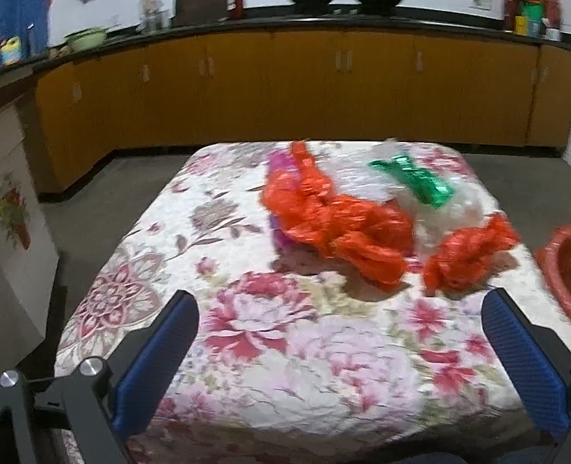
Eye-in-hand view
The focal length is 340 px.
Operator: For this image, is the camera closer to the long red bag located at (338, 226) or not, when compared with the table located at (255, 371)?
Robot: no
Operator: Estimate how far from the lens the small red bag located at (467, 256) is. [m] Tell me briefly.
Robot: 0.32 m, roughly.
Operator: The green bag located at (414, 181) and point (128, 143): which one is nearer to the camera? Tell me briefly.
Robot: Going with the green bag located at (414, 181).
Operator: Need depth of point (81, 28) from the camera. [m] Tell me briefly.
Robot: 2.11 m.
